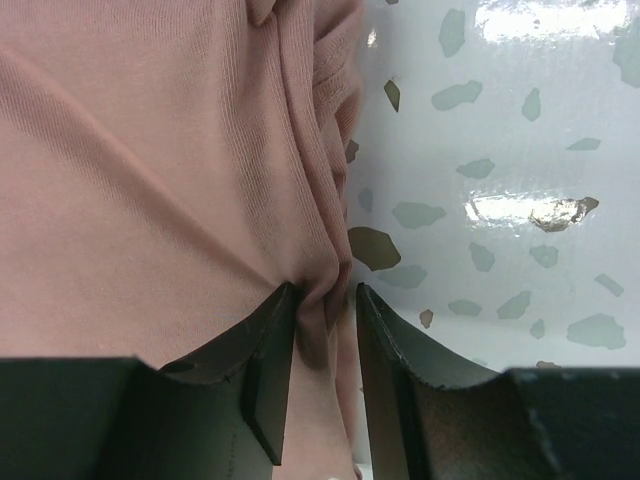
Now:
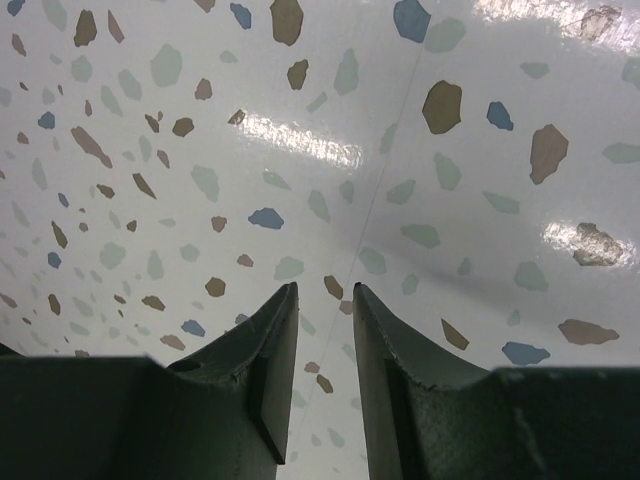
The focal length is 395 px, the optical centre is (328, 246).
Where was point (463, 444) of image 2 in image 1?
on the gripper
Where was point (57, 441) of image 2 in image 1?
on the gripper
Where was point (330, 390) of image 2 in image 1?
out of view
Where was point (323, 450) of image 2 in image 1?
out of view
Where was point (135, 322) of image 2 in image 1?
out of view
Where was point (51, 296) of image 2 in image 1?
out of view
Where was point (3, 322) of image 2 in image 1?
out of view
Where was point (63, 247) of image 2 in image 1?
out of view
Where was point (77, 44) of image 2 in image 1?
out of view
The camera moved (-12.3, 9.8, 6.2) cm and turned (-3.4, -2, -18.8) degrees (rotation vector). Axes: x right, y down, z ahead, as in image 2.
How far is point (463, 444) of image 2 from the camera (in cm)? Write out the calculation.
In image 1: it moves with the camera, so can't triangulate
Estimated depth ~ 4.1 cm
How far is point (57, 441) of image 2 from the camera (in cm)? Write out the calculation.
In image 1: it moves with the camera, so can't triangulate
Estimated depth ~ 3.0 cm
